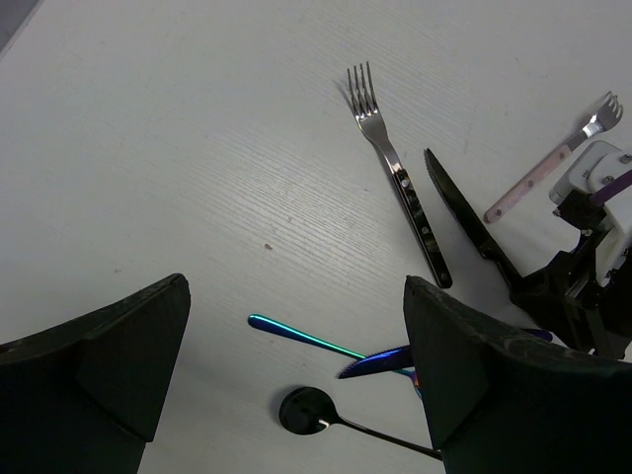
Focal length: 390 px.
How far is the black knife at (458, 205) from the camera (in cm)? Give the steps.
Real span ≈ 15.1 cm
Edge pixels: (425, 160), (517, 287)
Span in pixels = √((517 - 425)² + (287 - 160)²) = 157 px
Distance from the camera = focal length · real span / span in pixels = 390 · 15.1 / 157 = 37.5 cm
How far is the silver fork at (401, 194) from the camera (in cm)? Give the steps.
Real span ≈ 19.9 cm
Edge pixels: (353, 70), (433, 275)
Span in pixels = √((433 - 353)² + (275 - 70)²) = 220 px
Distance from the camera = focal length · real span / span in pixels = 390 · 19.9 / 220 = 35.3 cm
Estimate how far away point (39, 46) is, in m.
0.30
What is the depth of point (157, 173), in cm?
31.5
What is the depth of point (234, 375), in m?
0.32
